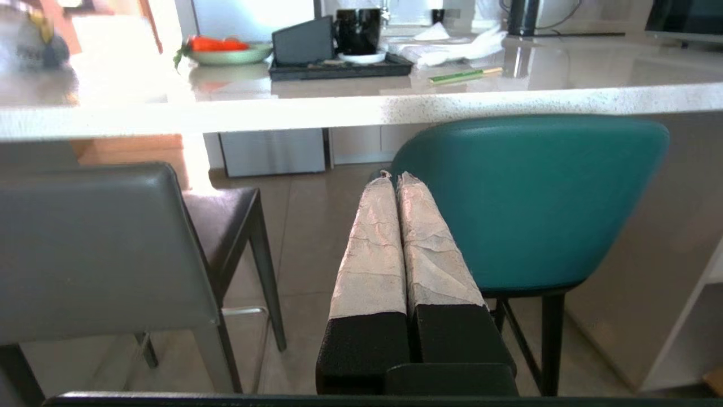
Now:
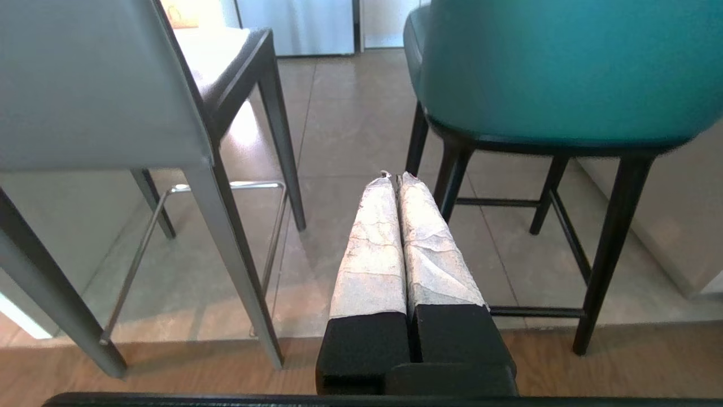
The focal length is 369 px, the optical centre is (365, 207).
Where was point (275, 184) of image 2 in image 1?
[258, 309]
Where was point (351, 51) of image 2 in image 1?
[322, 168]
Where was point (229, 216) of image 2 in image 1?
[227, 363]
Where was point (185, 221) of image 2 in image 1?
[167, 348]
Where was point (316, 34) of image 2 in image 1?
[291, 157]
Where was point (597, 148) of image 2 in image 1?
[518, 291]
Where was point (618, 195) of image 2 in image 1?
[548, 318]
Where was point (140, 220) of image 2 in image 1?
[121, 350]
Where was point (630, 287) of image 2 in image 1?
[586, 387]
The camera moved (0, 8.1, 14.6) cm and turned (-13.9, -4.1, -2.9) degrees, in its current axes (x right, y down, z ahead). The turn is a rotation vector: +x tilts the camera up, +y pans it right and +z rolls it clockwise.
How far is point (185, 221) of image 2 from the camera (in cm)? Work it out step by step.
Match in image 1: (167, 348)
Lens distortion: small
Without the rotation = (167, 348) rotated by (13.9, 4.1, 2.9) degrees = (205, 241)
Shift in x = 205 - 185 = 20 px
Pixels from centre = 205 - 365 = -160 px
Depth = (focal length * move right - pixels from centre * move ahead) / shift = (369 * 0 - (-160) * 14.6) / 20 = (0 - (-2336)) / 20 = 2336 / 20 = 116.8 cm
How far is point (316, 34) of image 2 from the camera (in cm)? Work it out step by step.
Match in image 1: (291, 157)
Lens distortion: small
Without the rotation = (291, 157) rotated by (13.9, 4.1, 2.9) degrees = (319, 59)
Shift in y = 59 - 34 = 25 px
Pixels from centre = 59 - 207 = -148 px
Depth = (focal length * move down - pixels from centre * move ahead) / shift = (369 * 8.1 - (-148) * 14.6) / 25 = (2988.9 - (-2160.8)) / 25 = 5149.7 / 25 = 206.0 cm
